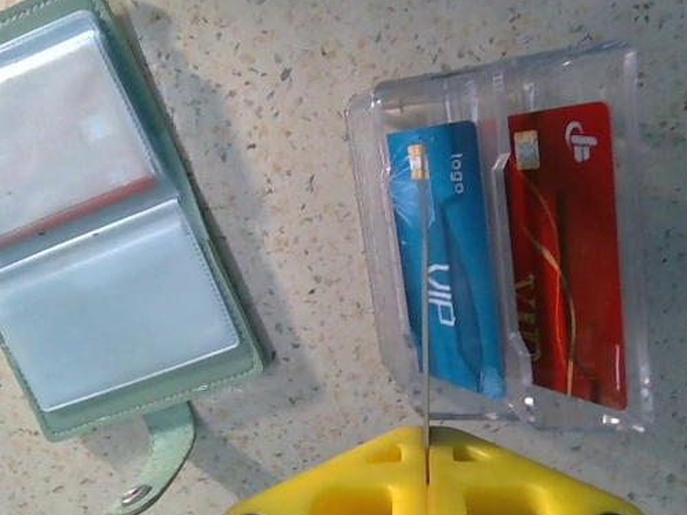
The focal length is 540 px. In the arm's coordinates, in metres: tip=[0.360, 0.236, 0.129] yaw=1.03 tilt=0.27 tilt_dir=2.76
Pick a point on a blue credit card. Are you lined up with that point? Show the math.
Blue credit card: pixel (463, 331)
Going straight down, the gripper lands at: (438, 312)
Gap right in the picture ≈ 0.008 m
Gap up in the picture ≈ -0.006 m
Picture right, in the arm's axes = (cos(yaw), sin(yaw)) = (cos(1.03), sin(1.03)) = (0.515, 0.857)
Picture up, in the arm's axes = (-sin(yaw), cos(yaw)) = (-0.857, 0.515)
Move = gap right × picture right + gap up × picture up = 0.008 × (0.515, 0.857) + (-0.006) × (-0.857, 0.515) = (0.009, 0.004) m
New position = tip + move = (0.360, 0.236) + (0.009, 0.004) = (0.369, 0.240) m
Length of the move = √(0.009² + 0.004²) = 0.010 m
Lined up (within 0.02 m)? 0.010 < 0.02, so yes
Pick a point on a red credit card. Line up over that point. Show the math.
Red credit card: pixel (561, 165)
Going straight down, the gripper lands at: (438, 312)
Gap right in the picture ≈ 0.033 m
Gap up in the picture ≈ 0.046 m
Picture right, in the arm's axes = (cos(yaw), sin(yaw)) = (cos(1.03), sin(1.03)) = (0.515, 0.857)
Picture up, in the arm's axes = (-sin(yaw), cos(yaw)) = (-0.857, 0.515)
Move = gap right × picture right + gap up × picture up = 0.033 × (0.515, 0.857) + 0.046 × (-0.857, 0.515) = (-0.022, 0.052) m
New position = tip + move = (0.360, 0.236) + (-0.022, 0.052) = (0.338, 0.288) m
Length of the move = √((-0.022)² + 0.052²) = 0.056 m
Lined up before the move (within 0.02 m)? 0.056 ≥ 0.02, so no
